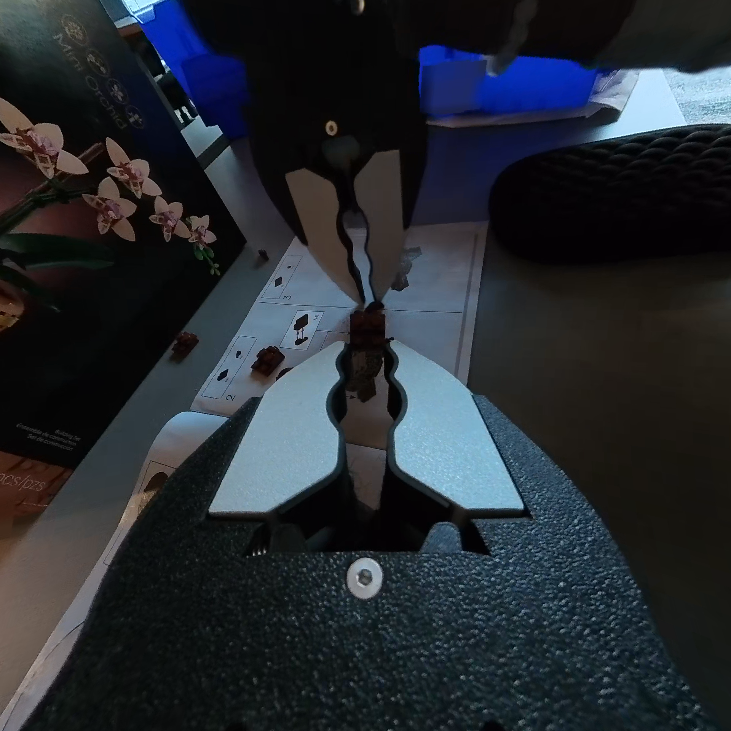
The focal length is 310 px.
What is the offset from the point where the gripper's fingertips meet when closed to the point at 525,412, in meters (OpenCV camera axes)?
(0.083, 0.033, 0.016)

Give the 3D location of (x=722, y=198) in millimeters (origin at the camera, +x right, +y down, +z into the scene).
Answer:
(214, -100, 184)

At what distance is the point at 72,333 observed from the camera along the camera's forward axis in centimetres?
19.2

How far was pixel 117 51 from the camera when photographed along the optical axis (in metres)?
0.191

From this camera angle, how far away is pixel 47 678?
141 mm

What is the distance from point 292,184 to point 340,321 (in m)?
0.090

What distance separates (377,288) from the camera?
209 millimetres

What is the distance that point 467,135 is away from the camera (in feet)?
1.117

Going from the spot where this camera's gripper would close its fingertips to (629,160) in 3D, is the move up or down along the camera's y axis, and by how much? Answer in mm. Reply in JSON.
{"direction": "up", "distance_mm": 140}

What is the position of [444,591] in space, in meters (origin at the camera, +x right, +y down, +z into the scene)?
(0.012, 0.035, 0.048)

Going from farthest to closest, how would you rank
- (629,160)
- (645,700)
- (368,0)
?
1. (629,160)
2. (368,0)
3. (645,700)

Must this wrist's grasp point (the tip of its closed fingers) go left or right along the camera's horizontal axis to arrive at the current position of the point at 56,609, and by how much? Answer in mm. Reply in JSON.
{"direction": "left", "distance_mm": 158}

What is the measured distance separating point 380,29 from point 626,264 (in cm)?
19.1

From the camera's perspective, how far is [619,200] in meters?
0.203

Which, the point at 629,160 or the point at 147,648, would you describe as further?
the point at 629,160

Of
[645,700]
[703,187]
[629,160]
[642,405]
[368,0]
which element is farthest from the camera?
[629,160]

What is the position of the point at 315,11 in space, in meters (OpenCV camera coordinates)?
(-0.021, -0.148, 0.128)

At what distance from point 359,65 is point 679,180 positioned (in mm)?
216

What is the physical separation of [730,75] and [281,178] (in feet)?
1.436

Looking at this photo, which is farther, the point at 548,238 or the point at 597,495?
the point at 548,238

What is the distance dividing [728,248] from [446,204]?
18.8cm

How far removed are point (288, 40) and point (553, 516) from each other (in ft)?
0.656

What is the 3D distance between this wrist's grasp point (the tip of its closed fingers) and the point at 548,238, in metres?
0.154

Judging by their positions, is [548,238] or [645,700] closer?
[645,700]

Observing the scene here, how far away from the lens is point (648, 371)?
0.157 meters

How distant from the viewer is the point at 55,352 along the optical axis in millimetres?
186

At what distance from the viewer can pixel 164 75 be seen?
6.533 feet
